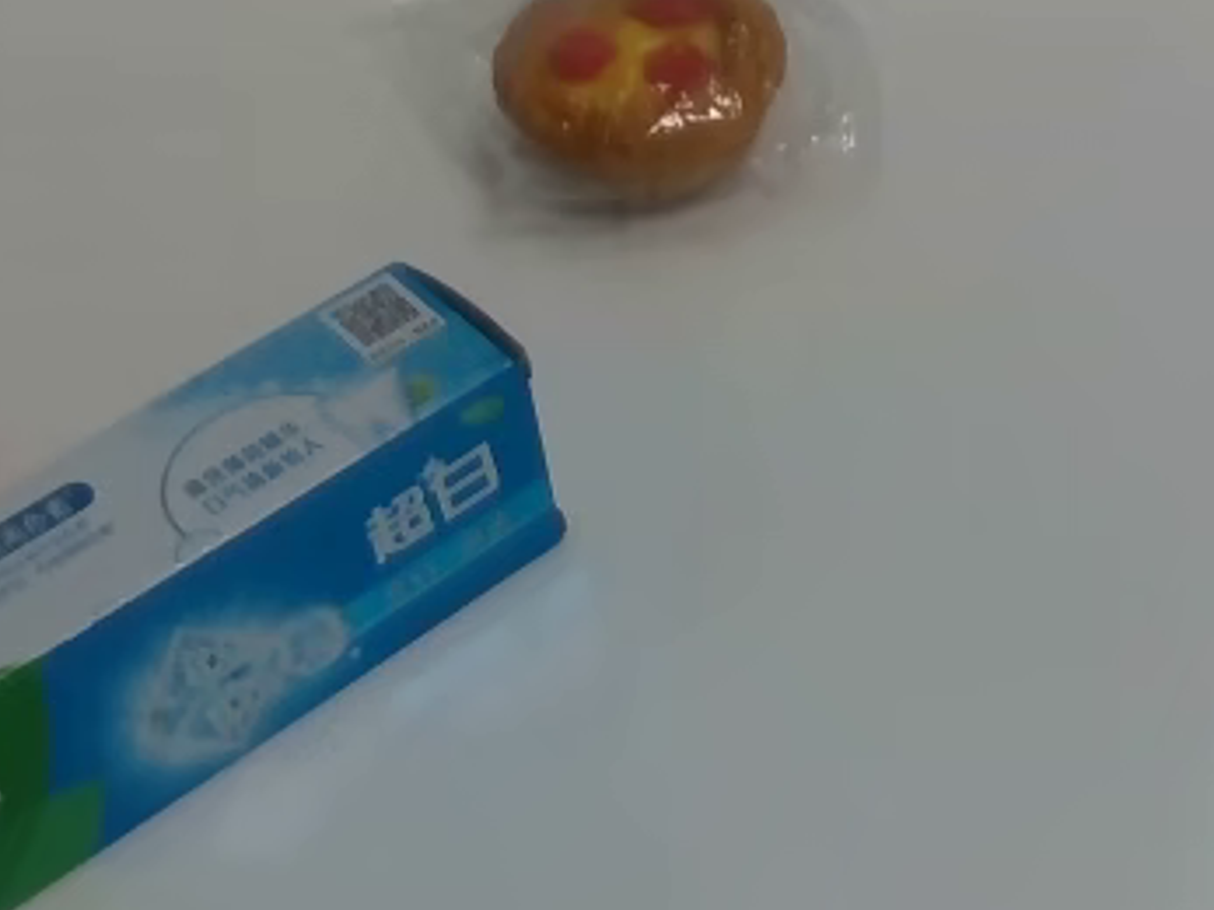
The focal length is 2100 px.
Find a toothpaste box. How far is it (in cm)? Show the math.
Pixel: (131, 614)
Edge pixels: (10, 501), (200, 783)
Size in the image = √((200 − 10)² + (783 − 501)²) = 340 px
Physical size ≈ 6.7 cm
Depth = focal length × physical size / size in the image = 2100 × 6.7 / 340 = 41.4 cm
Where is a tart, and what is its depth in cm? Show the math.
Pixel: (641, 75)
Edge pixels: (495, 82), (781, 82)
Size in the image = 781 − 495 = 286 px
Physical size ≈ 7.1 cm
Depth = focal length × physical size / size in the image = 2100 × 7.1 / 286 = 52.1 cm
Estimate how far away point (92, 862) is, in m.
0.430
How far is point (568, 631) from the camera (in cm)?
46.3
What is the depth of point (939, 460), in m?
0.490
